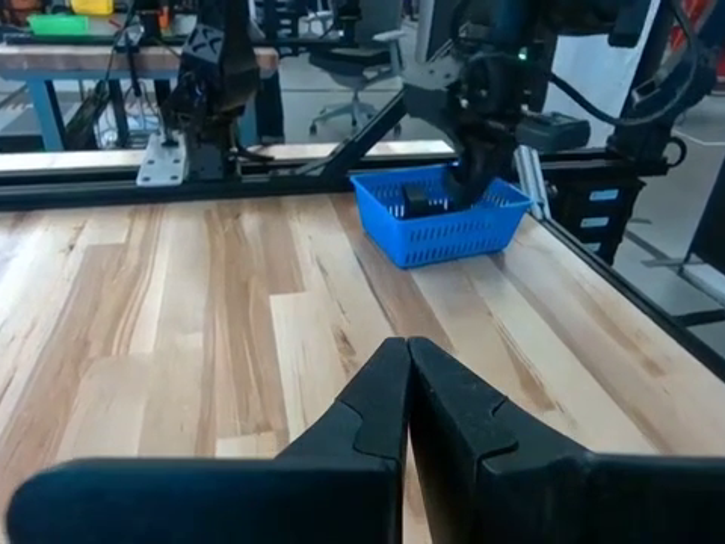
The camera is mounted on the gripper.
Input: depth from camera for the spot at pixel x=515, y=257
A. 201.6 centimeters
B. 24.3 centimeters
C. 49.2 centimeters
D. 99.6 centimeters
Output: C
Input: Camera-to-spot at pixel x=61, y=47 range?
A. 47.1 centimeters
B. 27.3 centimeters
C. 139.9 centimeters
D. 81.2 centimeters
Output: C
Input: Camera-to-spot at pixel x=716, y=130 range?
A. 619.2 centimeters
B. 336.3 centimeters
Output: B
